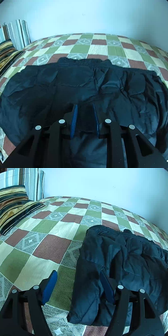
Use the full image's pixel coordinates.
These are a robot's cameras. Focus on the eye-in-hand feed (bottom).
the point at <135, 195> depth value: 508 mm
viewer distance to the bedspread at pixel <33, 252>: 210 mm
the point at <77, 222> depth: 353 mm
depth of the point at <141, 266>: 145 mm
